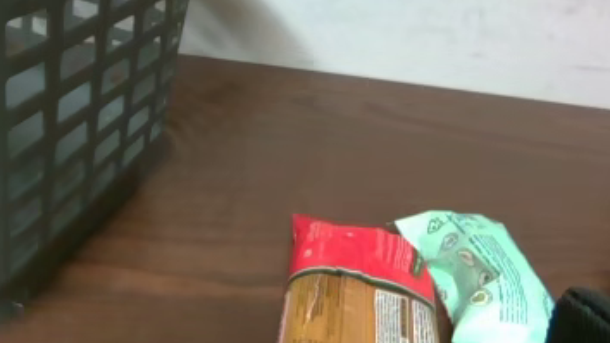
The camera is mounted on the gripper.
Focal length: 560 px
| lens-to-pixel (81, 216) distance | 31.3 cm |
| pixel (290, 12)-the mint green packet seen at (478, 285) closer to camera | The mint green packet seen at (478, 285) |
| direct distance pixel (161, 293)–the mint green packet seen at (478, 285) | 18.2 cm |
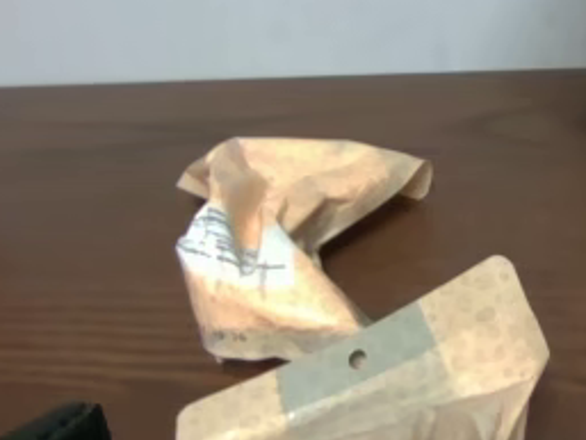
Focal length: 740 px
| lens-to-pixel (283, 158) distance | 43.0 cm |
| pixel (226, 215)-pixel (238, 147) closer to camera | Pixel (226, 215) |
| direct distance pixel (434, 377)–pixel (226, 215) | 12.8 cm |
